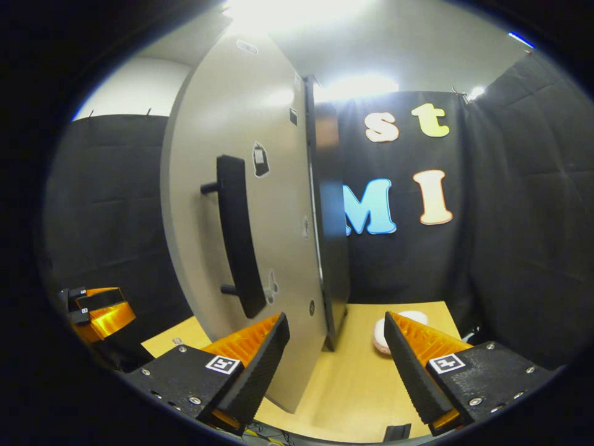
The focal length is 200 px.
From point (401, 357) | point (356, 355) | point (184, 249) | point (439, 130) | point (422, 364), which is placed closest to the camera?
point (422, 364)

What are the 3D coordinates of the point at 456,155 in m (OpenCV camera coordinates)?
(0.834, -0.432, 0.747)

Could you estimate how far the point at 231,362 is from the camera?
2.77 inches

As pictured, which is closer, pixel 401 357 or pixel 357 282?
pixel 401 357

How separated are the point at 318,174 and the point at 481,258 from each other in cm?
85.4

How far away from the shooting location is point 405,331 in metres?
0.097

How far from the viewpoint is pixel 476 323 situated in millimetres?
584

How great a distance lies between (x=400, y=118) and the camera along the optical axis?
36.61 inches

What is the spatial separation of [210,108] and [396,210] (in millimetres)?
950

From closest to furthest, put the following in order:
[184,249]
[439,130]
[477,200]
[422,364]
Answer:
[422,364], [184,249], [477,200], [439,130]

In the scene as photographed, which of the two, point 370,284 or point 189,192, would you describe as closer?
point 189,192

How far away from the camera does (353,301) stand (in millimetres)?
936

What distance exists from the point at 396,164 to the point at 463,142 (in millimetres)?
460

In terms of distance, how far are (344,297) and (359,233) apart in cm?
43.2

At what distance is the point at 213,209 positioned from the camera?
157 mm

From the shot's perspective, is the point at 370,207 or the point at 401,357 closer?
the point at 401,357

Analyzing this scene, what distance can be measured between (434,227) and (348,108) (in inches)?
41.38

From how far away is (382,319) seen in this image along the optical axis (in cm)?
52.1

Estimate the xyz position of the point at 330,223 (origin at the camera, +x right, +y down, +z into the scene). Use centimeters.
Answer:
(8.8, 0.3, 51.3)

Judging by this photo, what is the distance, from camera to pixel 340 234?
2.078 feet

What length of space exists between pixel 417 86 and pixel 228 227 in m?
1.634

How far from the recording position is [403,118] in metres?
0.917

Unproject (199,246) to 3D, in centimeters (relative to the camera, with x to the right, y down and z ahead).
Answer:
(-7.6, 1.9, 13.8)
